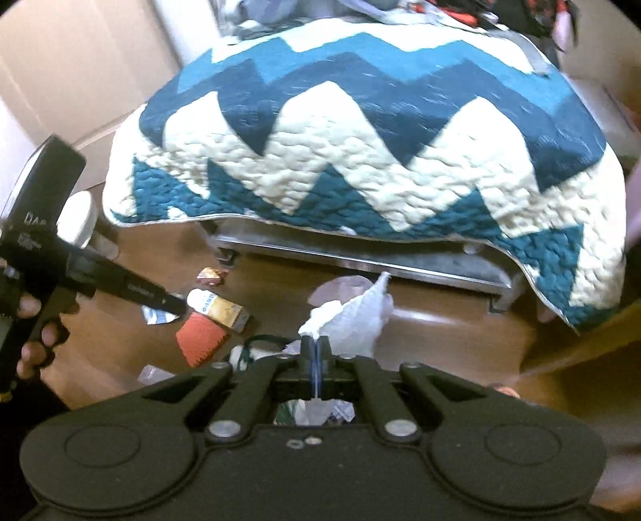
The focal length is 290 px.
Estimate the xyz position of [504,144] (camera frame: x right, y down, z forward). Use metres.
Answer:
(0.161, -0.106, 0.199)

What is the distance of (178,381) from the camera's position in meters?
0.076

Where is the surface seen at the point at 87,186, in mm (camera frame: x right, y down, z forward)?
(-999, -367, 1003)

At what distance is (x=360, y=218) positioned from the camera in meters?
0.342

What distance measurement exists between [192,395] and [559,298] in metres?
0.420

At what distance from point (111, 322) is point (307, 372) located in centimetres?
77.7

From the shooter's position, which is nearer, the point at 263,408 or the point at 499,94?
the point at 263,408

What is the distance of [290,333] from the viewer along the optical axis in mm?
549

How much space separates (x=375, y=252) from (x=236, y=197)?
0.226m

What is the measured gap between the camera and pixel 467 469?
0.039 m

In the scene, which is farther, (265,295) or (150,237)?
(150,237)

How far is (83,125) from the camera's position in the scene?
74.5cm

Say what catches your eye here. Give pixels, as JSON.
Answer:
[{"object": "white crumpled paper", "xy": [352, 317]}]

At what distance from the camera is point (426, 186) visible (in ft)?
0.880

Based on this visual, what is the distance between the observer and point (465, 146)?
0.218m

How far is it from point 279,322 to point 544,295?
0.458 meters

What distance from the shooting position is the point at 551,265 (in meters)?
0.284

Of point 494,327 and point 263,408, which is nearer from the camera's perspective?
point 263,408
